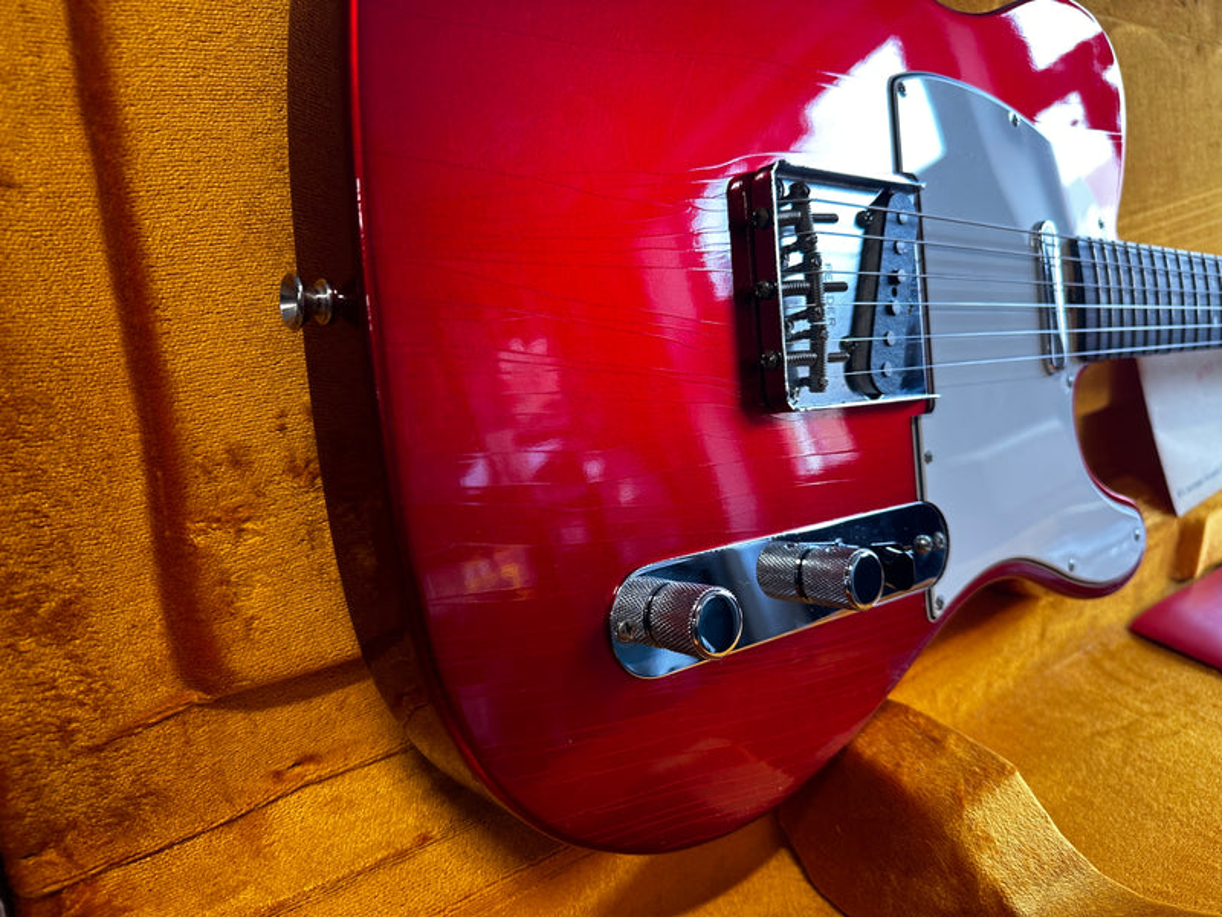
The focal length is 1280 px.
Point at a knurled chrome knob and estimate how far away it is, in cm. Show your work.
Pixel: (677, 616)
Opposite edges: (611, 605), (741, 627)
Apparent size = √((741 − 611)² + (627 − 605)²) = 132 px
Physical size ≈ 3.1 cm
Depth = focal length × physical size ÷ apparent size = 1280 × 3.1 ÷ 132 = 30.1 cm
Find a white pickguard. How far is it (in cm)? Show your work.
Pixel: (998, 346)
Opposite edges: (961, 84), (1034, 561)
Apparent size = √((1034 − 961)² + (561 − 84)²) = 483 px
Physical size ≈ 15.6 cm
Depth = focal length × physical size ÷ apparent size = 1280 × 15.6 ÷ 483 = 41.3 cm
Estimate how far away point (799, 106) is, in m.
0.353
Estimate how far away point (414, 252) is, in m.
0.283
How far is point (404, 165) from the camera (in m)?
0.283
